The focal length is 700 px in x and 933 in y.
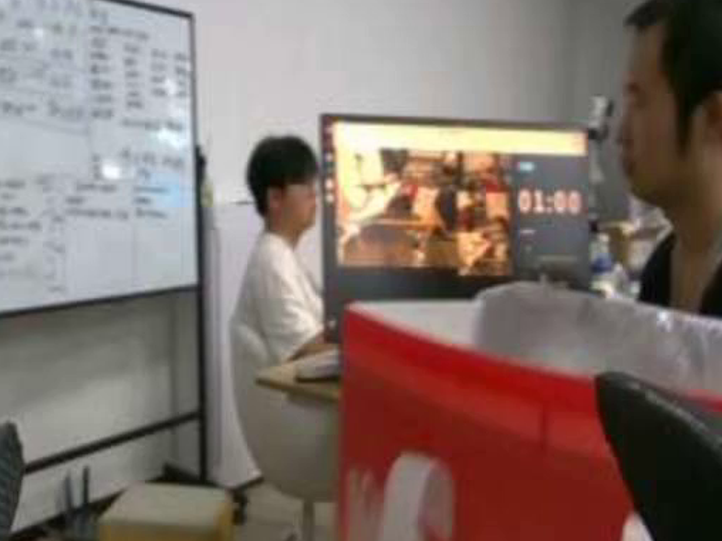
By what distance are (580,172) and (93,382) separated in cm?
206.2

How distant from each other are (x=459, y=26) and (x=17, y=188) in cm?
340.2

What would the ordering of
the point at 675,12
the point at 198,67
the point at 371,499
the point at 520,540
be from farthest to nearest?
the point at 198,67 → the point at 675,12 → the point at 371,499 → the point at 520,540

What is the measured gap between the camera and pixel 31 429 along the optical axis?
101.31 inches

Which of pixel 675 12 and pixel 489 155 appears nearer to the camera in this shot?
pixel 675 12

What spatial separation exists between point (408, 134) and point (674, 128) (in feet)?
1.656

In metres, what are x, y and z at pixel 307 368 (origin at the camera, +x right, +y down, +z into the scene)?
(-0.129, 0.176, 1.640)

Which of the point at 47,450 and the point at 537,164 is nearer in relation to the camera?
the point at 537,164

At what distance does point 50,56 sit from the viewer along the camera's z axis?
7.890ft

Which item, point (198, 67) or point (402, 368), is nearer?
point (402, 368)

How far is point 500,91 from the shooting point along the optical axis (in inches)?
214.42

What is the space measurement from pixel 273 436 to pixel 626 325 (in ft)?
5.944

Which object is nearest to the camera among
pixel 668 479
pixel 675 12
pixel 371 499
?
pixel 668 479

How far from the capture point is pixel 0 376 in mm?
2452

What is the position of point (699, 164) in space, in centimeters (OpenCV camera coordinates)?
(52.8, -12.1, 120.9)

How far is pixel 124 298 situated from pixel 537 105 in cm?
411.0

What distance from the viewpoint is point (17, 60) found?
2.294m

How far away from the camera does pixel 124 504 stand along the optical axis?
190.0cm

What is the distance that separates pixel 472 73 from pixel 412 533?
4.975 meters

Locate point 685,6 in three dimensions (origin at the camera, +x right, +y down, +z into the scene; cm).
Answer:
(49.1, -30.0, 119.0)

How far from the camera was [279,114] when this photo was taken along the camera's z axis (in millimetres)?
3550

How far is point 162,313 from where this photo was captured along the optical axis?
10.244 ft

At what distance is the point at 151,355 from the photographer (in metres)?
3.083
